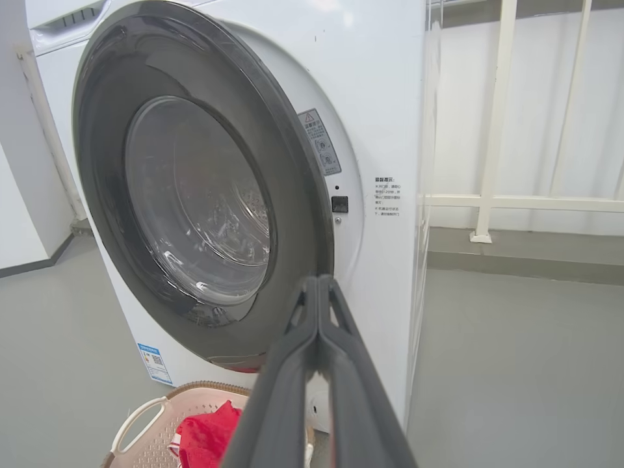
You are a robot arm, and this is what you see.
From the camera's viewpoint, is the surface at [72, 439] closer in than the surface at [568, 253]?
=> Yes.
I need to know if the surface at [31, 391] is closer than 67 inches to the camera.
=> Yes.
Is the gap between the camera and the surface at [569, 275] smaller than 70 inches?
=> Yes.
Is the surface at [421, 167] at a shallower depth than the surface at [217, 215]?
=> Yes.
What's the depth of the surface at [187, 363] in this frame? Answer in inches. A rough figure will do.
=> 26 inches.
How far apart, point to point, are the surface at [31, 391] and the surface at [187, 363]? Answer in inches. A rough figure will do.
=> 20 inches.
